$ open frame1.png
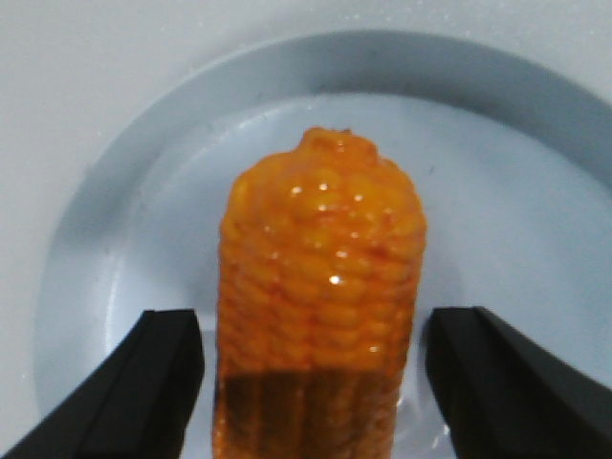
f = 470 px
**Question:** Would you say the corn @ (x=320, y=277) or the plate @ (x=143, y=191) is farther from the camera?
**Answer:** the plate

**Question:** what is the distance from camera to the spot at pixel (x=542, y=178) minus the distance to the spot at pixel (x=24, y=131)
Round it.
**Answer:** Estimated -3cm.

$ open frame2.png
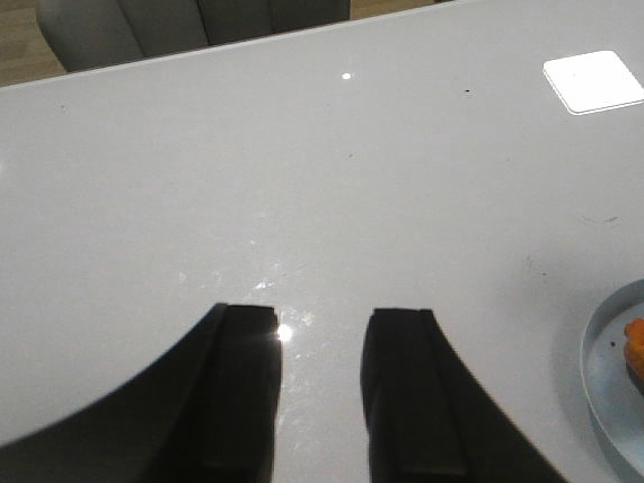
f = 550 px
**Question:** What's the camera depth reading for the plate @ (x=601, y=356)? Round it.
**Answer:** I'd estimate 44cm.

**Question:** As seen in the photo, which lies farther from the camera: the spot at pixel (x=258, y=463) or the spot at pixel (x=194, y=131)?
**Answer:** Looks like the spot at pixel (x=194, y=131).

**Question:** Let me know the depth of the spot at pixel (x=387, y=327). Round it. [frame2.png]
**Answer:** Its depth is about 11cm.

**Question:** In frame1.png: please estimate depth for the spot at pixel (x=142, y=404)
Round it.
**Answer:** It's roughly 8cm from the lens.

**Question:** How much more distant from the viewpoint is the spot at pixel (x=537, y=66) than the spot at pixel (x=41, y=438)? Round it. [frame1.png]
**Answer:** Just about 4cm.

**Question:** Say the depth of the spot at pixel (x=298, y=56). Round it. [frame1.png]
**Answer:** 13cm.

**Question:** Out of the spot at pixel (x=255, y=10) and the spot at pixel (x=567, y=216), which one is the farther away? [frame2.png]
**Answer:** The spot at pixel (x=255, y=10) is deeper.

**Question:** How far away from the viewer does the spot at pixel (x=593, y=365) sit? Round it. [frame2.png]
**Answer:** It's 44cm away.

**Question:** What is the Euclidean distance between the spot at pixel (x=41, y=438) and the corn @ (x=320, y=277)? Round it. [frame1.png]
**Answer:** approx 5cm

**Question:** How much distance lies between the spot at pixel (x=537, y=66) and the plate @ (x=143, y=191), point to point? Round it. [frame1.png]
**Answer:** They're about 11cm apart.

